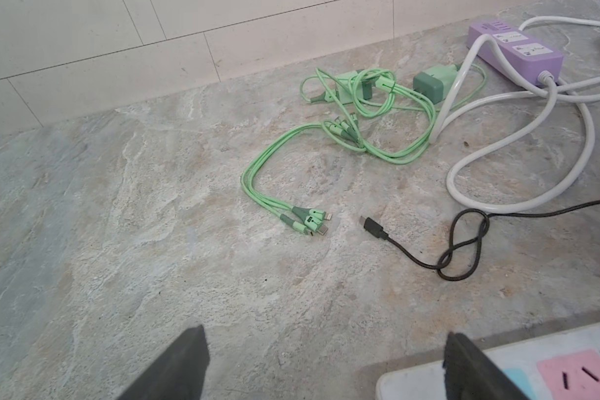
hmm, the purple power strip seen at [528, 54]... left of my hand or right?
right
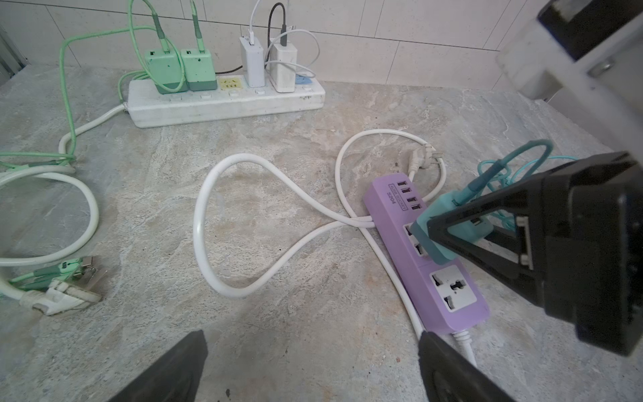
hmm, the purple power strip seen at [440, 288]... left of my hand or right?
right
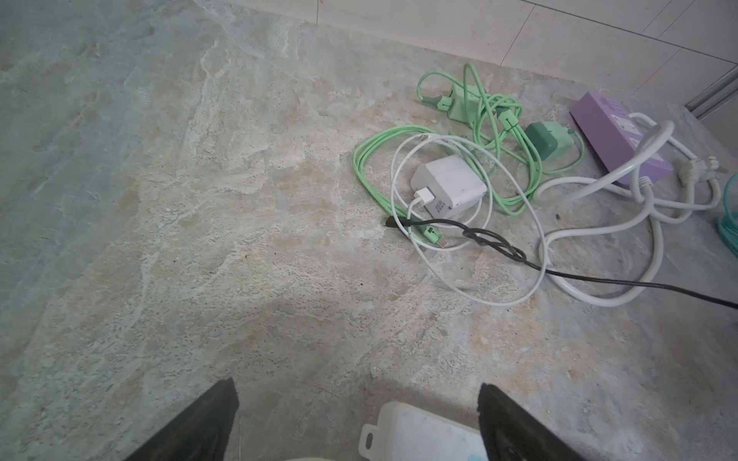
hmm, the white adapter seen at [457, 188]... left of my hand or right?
right
